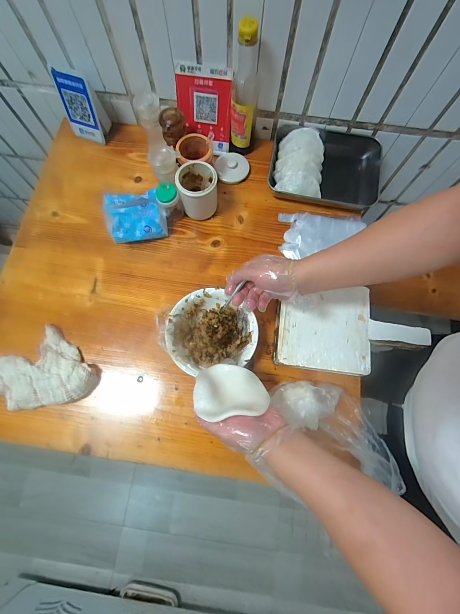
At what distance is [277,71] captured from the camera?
0.562 metres

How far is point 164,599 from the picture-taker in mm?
953

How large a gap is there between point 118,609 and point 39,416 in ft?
2.899

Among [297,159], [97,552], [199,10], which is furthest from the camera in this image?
[97,552]

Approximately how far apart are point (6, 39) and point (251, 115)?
20.96 inches

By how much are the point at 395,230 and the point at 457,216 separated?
0.207 feet

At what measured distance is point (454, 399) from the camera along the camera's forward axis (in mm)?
289

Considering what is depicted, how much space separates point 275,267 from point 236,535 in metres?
1.142

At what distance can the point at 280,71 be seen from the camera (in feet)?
1.846

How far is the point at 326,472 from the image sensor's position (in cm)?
32.2

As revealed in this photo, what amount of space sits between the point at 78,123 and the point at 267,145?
18.51 inches

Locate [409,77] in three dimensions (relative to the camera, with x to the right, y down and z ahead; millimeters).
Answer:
(360, -460, 546)

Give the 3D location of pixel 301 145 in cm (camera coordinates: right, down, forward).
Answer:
(17.0, -38.5, 65.1)

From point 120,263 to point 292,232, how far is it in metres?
0.394

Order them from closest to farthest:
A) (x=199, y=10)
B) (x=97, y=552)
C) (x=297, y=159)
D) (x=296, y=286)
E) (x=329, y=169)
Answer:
(x=296, y=286), (x=199, y=10), (x=297, y=159), (x=329, y=169), (x=97, y=552)

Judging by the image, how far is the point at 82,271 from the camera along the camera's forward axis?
0.611m

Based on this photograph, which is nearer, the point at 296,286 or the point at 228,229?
the point at 296,286

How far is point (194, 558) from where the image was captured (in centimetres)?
102.1

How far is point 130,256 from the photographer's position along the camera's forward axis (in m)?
0.619

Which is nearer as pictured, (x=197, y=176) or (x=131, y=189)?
(x=197, y=176)

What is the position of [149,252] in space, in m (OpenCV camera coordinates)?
(-0.185, -0.125, 0.623)

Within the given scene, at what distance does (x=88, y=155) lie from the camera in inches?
26.68
